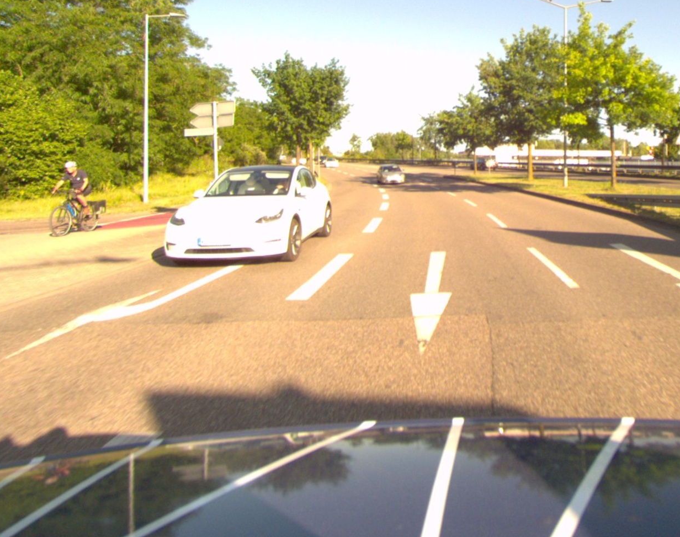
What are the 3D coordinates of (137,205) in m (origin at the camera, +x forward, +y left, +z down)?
(24.95, 8.52, -3.02)

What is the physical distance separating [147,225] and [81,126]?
11.4 m

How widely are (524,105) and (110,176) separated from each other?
22963 millimetres

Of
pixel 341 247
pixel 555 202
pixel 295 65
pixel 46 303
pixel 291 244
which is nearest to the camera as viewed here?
pixel 46 303

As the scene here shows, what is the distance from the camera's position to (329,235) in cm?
1167

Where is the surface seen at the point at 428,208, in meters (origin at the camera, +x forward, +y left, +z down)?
(18.09, -3.31, -2.12)

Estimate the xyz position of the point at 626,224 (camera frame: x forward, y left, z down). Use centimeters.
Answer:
(1130, -712, -94)

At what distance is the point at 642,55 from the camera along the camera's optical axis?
55.0 ft

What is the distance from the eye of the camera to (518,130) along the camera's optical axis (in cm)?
3258

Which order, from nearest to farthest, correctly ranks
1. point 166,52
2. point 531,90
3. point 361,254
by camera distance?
point 361,254 < point 531,90 < point 166,52

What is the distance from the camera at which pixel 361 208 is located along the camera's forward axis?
19.6 meters

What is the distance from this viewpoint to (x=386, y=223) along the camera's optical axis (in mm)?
14583

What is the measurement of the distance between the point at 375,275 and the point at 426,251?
1.98m

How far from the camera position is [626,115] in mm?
16829

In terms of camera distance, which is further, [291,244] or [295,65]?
[295,65]

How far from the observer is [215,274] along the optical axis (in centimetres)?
875

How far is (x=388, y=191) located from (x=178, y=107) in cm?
1360

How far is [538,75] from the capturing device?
91.6ft

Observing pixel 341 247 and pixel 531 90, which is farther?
pixel 531 90

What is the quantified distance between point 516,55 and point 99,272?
2720 centimetres

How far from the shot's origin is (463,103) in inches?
1621

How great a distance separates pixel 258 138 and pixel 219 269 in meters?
65.5

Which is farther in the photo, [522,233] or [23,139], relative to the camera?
[23,139]
